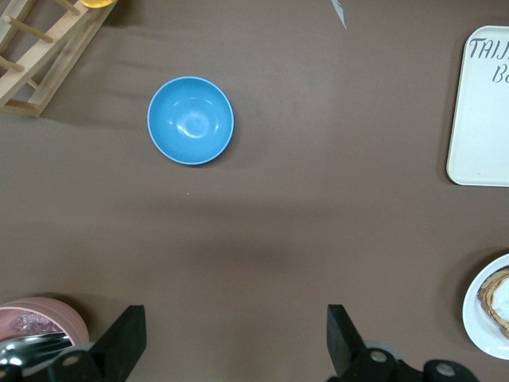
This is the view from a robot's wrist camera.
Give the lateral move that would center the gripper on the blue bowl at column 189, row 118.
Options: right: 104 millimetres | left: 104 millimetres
left: 104 millimetres
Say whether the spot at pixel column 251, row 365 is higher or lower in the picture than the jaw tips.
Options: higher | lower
lower
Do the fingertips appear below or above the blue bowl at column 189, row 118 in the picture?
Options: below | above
below
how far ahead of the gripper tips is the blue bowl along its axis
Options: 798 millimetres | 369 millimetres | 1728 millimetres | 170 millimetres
369 millimetres
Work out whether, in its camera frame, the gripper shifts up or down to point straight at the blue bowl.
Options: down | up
up
